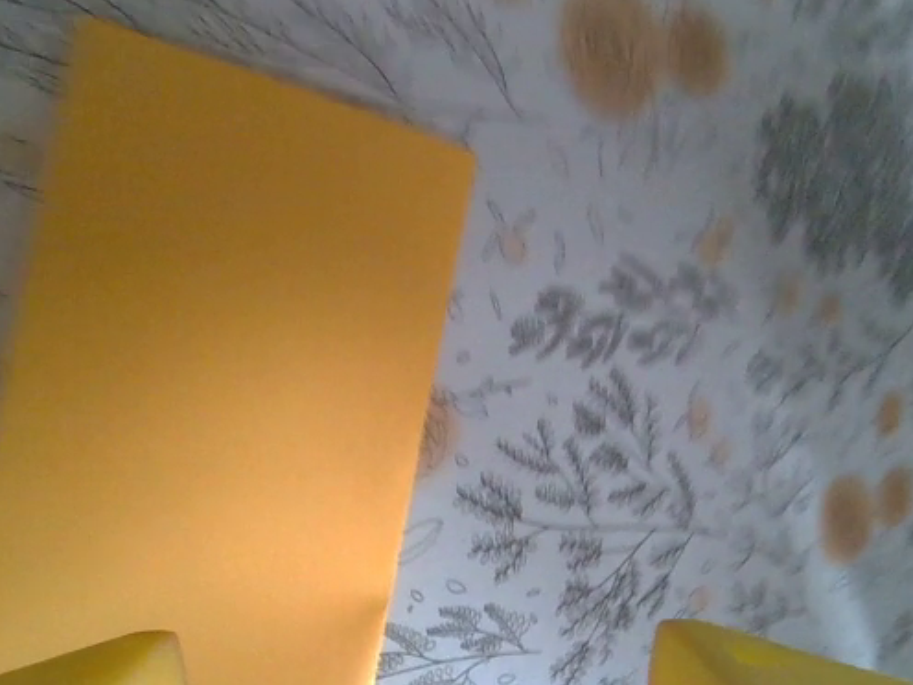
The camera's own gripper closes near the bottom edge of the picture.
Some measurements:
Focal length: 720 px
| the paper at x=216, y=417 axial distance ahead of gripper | 0.081 m. |
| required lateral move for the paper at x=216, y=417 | Left. |
